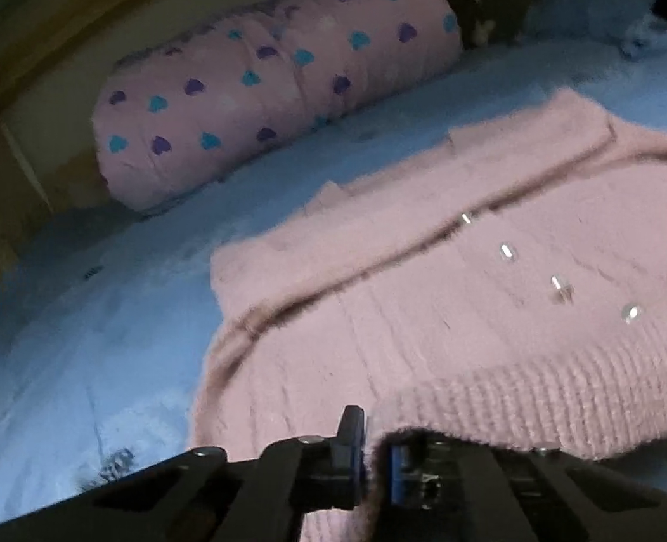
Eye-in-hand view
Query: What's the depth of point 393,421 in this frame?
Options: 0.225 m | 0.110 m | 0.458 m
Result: 0.110 m
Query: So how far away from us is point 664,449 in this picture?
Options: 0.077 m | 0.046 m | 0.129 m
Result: 0.129 m
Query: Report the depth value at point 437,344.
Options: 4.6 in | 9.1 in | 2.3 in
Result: 9.1 in
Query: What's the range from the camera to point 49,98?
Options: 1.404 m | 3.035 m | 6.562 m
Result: 1.404 m
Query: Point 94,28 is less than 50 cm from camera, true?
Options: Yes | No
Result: No
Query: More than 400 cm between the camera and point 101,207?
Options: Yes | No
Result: No
